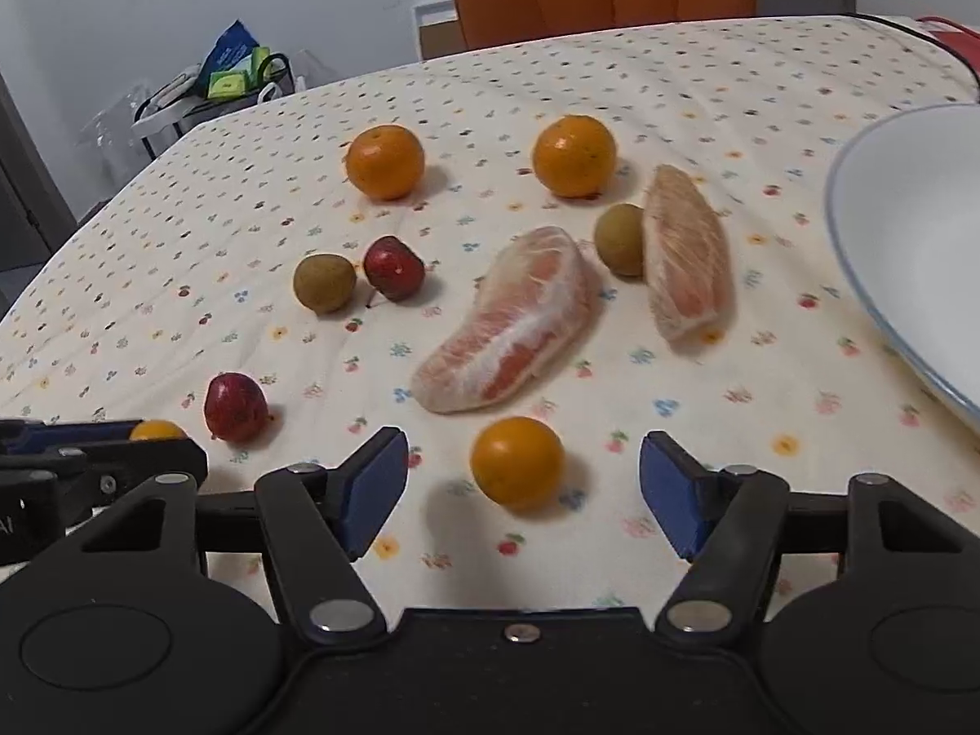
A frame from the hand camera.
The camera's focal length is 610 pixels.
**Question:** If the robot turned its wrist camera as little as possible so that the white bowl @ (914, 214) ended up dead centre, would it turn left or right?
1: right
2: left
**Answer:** 1

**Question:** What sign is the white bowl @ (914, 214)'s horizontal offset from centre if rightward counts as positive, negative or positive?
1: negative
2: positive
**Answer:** 2

